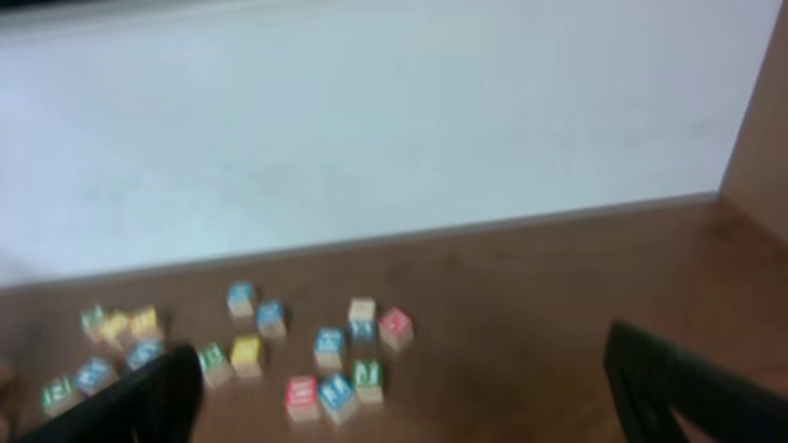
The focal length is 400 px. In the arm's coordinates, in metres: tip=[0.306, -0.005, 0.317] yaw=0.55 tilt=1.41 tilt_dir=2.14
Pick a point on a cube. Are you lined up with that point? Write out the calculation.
Cube: at (302, 407)
Where the gripper would land if lowered straight down: below the image
Offset right in the image ≈ -0.123 m
Offset up in the image ≈ 0.174 m
Image right, in the arm's axes = (cos(yaw), sin(yaw)) = (cos(0.55), sin(0.55)) = (0.853, 0.523)
Image up, in the arm's axes = (-sin(yaw), cos(yaw)) = (-0.523, 0.853)
Move = offset right × image right + offset up × image up = -0.123 × (0.853, 0.523) + 0.174 × (-0.523, 0.853) = (-0.196, 0.084) m
Target = tip + move = (0.306, -0.005) + (-0.196, 0.084) = (0.110, 0.079) m
Length of the move = √((-0.196)² + 0.084²) = 0.213 m
Lined up (within 0.02 m)? 0.213 ≥ 0.02, so no
